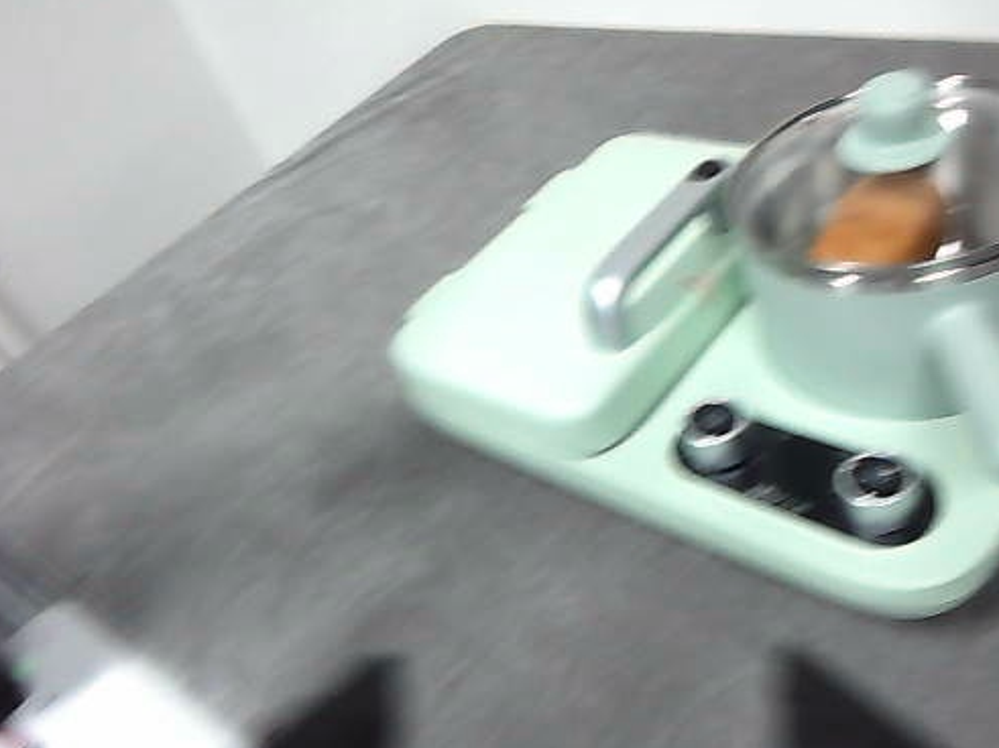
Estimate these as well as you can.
Q: What's the distance to the lid at (x=993, y=149) from the camera position?
A: 17 inches B: 11 inches C: 28 inches
A: A
Q: How far across, left or right, is the lid at (x=993, y=149) from the jaws?
A: left 8 inches B: right 8 inches
A: B
Q: Should the arm shift up or down, in the image from its camera, to be aimed at the lid at (x=993, y=149)?
A: up B: down
A: A
